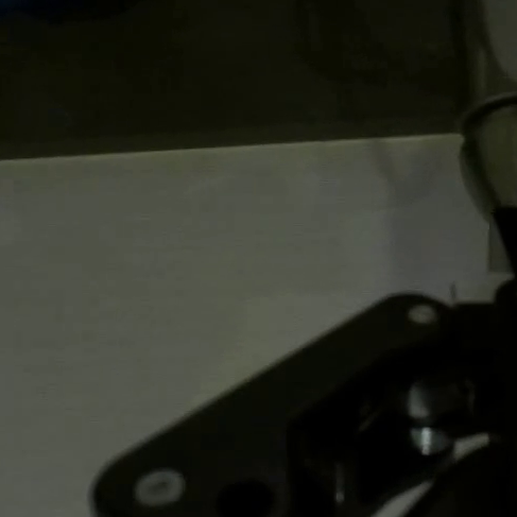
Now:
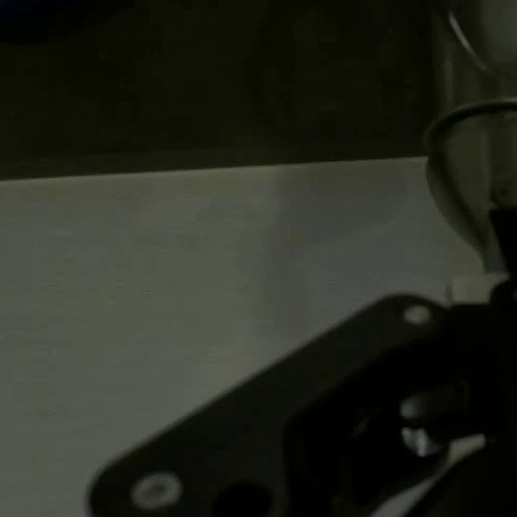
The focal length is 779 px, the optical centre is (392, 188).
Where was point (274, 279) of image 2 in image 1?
[315, 256]
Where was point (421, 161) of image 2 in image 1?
[458, 145]
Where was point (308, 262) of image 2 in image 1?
[348, 239]
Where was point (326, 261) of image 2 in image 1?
[366, 238]
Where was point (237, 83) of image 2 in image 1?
[276, 59]
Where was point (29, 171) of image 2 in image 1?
[77, 149]
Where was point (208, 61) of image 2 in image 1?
[247, 37]
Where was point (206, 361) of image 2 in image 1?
[250, 335]
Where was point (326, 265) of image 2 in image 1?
[366, 242]
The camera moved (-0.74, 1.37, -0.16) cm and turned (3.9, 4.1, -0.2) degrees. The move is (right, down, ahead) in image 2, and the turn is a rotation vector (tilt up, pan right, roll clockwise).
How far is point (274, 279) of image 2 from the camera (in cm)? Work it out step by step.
In image 1: (315, 256)
Lens distortion: small
Without the rotation = (315, 256) rotated by (-3.9, -4.1, 0.2) degrees = (257, 310)
Shift in y = 310 − 279 = 31 px
Pixels from centre = 310 − 188 = 122 px
Depth = (focal length × move down − pixels from centre × move ahead) ÷ shift = (779 × 1.37 − 122 × (-0.16)) ÷ 31 = (1067.23 − (-19.52)) ÷ 31 = 1086.75 ÷ 31 = 35.1 cm
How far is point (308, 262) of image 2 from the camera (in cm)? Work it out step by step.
In image 1: (348, 239)
Lens distortion: small
Without the rotation = (348, 239) rotated by (-3.9, -4.1, 0.2) degrees = (291, 293)
Shift in y = 293 − 262 = 31 px
Pixels from centre = 293 − 188 = 105 px
Depth = (focal length × move down − pixels from centre × move ahead) ÷ shift = (779 × 1.37 − 105 × (-0.16)) ÷ 31 = (1067.23 − (-16.8)) ÷ 31 = 1084.03 ÷ 31 = 35.0 cm
